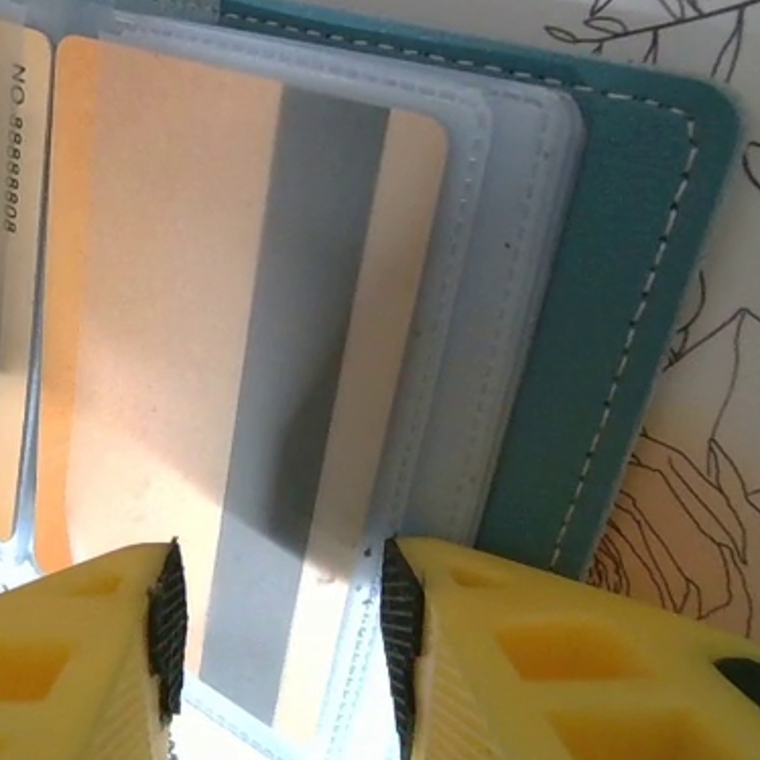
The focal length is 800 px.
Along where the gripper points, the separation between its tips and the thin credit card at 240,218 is 0.017 m.
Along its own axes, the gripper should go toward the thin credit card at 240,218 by 0.005 m left and 0.038 m up.
